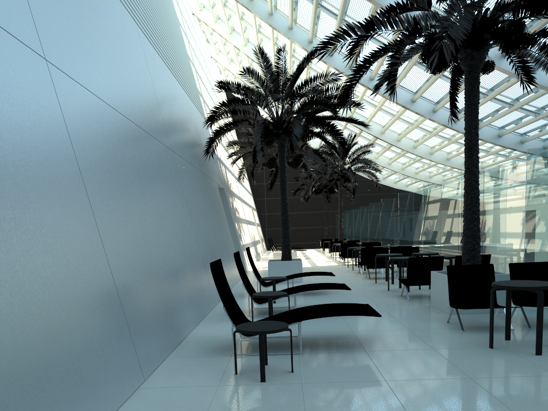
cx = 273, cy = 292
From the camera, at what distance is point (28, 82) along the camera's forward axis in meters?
3.98

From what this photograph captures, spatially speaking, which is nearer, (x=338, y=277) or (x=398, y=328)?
(x=398, y=328)

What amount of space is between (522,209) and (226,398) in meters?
7.17

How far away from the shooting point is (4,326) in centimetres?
284

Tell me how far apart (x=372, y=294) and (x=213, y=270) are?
5.80 meters

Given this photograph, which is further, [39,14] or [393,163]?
[393,163]

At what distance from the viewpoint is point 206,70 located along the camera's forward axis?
24.0 m

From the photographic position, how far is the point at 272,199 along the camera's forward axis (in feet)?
125

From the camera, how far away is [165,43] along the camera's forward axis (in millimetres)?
12270

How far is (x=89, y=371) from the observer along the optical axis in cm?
375

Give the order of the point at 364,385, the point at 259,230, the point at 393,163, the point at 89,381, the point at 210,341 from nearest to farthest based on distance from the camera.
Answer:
the point at 89,381, the point at 364,385, the point at 210,341, the point at 393,163, the point at 259,230

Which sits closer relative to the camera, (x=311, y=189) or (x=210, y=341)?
(x=210, y=341)

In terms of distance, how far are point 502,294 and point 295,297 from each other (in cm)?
346

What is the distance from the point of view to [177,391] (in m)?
4.49

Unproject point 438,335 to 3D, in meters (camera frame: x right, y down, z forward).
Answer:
(2.24, 0.59, 6.34)

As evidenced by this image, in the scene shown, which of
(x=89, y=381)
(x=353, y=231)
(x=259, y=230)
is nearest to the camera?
(x=89, y=381)

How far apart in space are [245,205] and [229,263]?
14.0m

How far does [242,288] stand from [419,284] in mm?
4925

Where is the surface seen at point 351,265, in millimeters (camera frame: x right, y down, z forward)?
(3173, -1092, 19146)

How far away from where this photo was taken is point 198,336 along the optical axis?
6910 mm

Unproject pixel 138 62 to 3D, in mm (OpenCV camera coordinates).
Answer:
(-2461, -4171, 8462)

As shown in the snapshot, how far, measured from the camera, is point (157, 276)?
6.25m

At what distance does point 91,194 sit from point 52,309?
5.67ft
